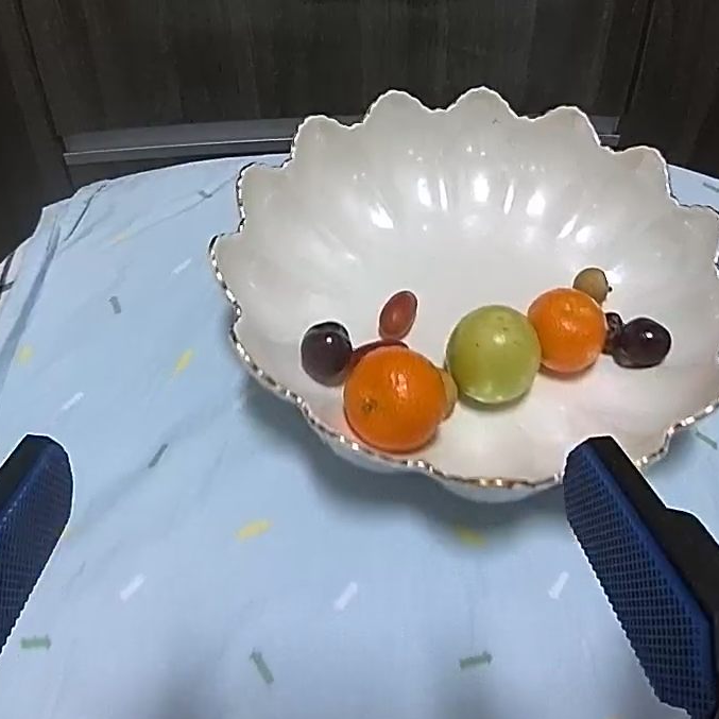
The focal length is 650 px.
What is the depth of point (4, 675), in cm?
22.4
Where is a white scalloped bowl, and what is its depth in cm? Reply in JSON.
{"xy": [475, 190], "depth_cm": 42.7}
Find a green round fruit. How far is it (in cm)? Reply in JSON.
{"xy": [491, 355], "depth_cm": 30.5}
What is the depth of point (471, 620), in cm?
25.0
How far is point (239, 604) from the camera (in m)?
0.259
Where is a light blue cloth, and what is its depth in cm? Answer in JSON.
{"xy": [305, 604], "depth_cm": 25.9}
